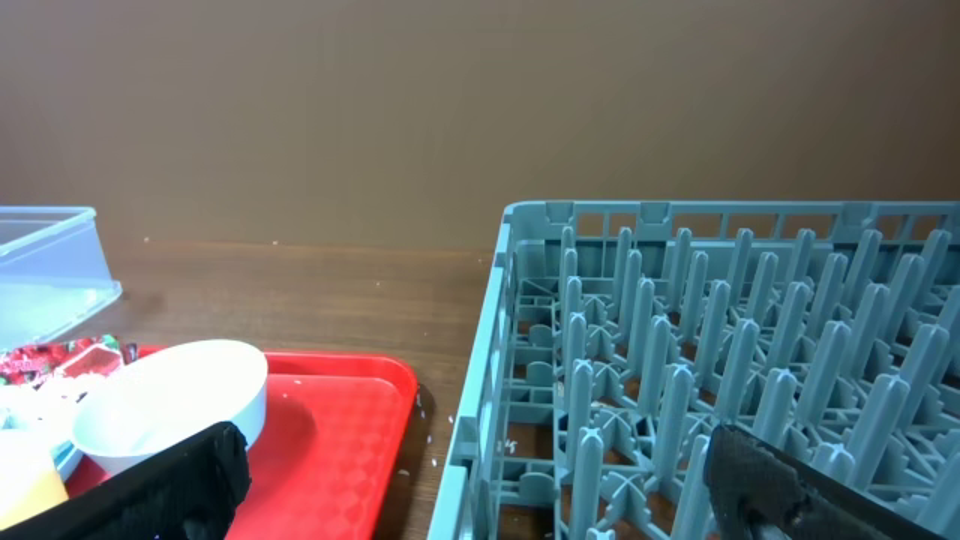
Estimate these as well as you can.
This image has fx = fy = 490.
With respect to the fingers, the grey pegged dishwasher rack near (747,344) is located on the right.
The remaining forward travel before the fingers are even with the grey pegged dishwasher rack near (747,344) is 0.184 m.
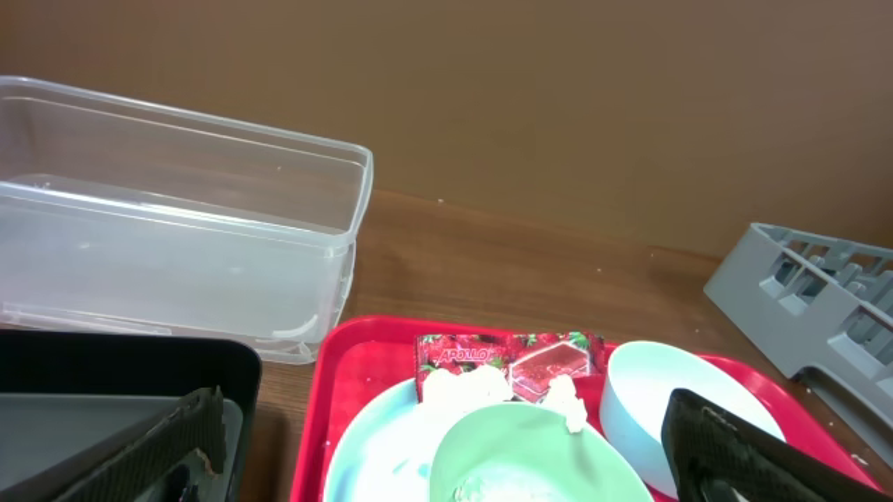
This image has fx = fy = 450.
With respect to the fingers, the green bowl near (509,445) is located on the right.
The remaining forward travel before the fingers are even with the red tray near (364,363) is 0.193 m.
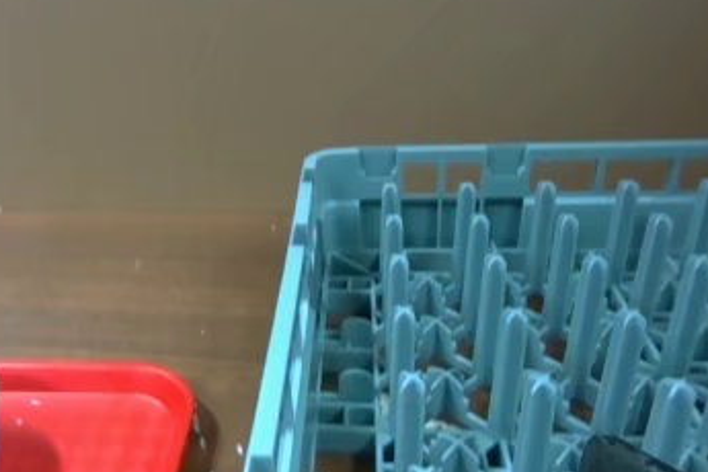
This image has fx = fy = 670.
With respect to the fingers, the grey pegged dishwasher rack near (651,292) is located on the right.
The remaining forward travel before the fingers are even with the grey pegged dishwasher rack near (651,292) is 0.288 m.
